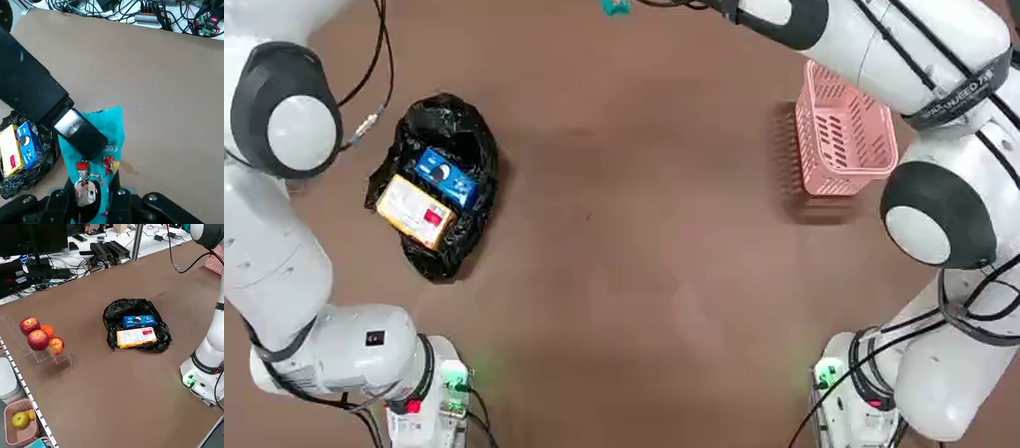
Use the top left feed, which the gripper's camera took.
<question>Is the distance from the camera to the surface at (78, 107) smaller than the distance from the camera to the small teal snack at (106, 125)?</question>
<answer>No</answer>
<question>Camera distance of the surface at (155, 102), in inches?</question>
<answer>About 23 in</answer>
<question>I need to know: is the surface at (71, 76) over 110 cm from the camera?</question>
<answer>No</answer>
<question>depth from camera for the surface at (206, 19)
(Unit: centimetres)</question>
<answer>About 60 cm</answer>
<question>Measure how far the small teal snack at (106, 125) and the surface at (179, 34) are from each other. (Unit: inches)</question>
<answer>About 24 in</answer>
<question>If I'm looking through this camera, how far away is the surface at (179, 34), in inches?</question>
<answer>About 25 in</answer>
